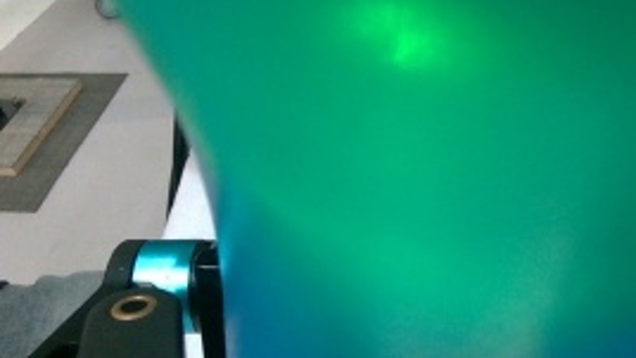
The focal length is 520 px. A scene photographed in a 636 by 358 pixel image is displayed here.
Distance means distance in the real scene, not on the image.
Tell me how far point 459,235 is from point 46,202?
1.34 meters

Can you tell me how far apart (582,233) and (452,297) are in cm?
1.4

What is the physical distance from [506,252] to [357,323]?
0.70 inches

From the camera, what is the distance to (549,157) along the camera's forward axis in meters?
0.04

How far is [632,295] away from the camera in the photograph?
0.05 m

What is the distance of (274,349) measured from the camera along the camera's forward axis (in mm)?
65

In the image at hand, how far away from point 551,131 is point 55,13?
2.31m

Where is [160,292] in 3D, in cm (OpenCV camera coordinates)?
(-2.4, 1.7, 8.0)

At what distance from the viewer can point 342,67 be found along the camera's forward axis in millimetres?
46

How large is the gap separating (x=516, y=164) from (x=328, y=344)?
29 mm

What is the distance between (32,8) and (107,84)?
2.373ft

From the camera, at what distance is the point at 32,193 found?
1244mm

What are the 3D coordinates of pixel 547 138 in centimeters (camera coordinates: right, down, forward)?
(2.0, -0.4, 4.5)

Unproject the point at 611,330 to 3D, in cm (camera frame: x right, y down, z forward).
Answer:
(3.1, 1.6, 5.3)

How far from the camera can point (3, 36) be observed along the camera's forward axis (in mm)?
1856

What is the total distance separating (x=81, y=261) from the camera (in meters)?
1.08

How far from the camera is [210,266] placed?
0.298ft

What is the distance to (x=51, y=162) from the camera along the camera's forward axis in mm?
1325
